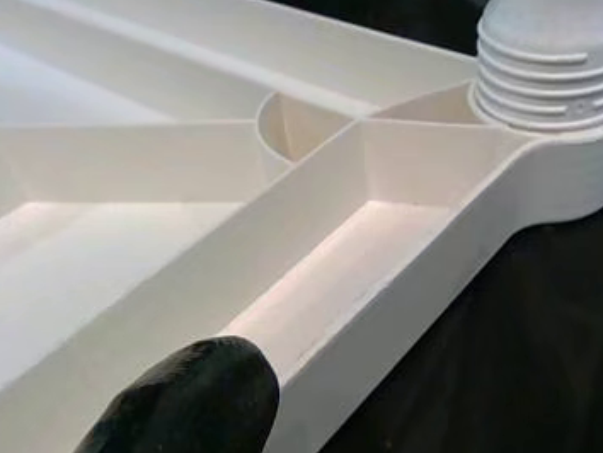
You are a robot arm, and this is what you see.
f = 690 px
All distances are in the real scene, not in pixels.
1. What is the distance between pixel (402, 302) and pixel (276, 194), measured point to point? No need to be exact.
0.05m.
2. Give me the depth of pixel (276, 194). No need to be exact.
0.18m.
3. What depth would a depth sensor at the camera report for pixel (496, 99)? No need to be exact.
0.19m.
4. is pixel (402, 302) closer than 0.09m to the camera
(Y/N)
N.
5. What is the depth value of pixel (176, 223)? No need to be exact.
0.22m.
